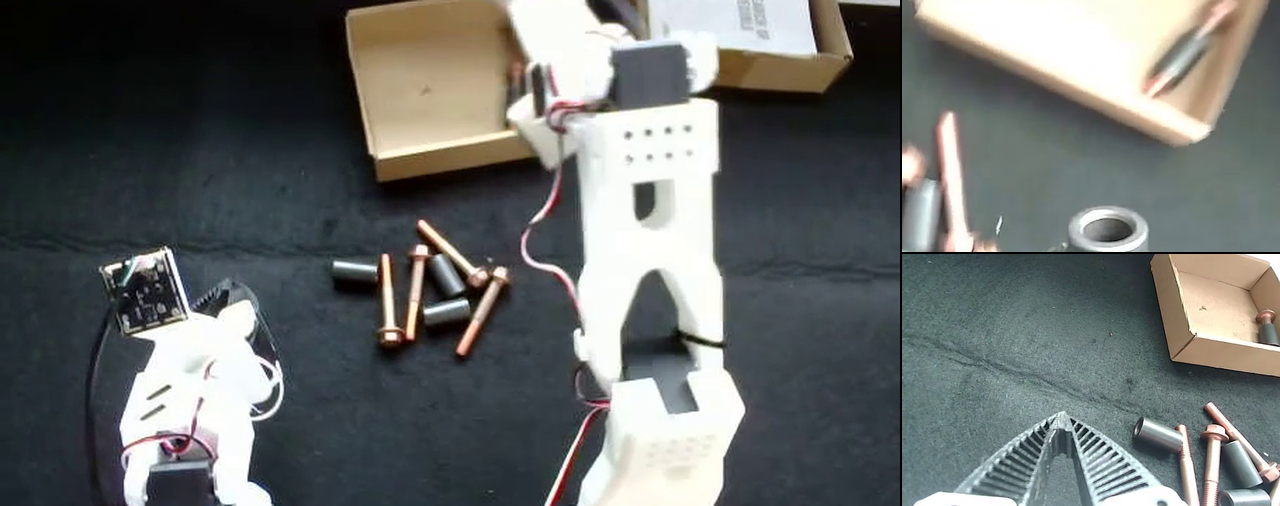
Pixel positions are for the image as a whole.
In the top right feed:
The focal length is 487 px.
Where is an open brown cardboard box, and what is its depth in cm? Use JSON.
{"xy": [1099, 2], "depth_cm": 29.0}
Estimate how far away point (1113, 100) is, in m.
0.259
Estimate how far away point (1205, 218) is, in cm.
31.3
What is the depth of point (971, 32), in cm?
24.0
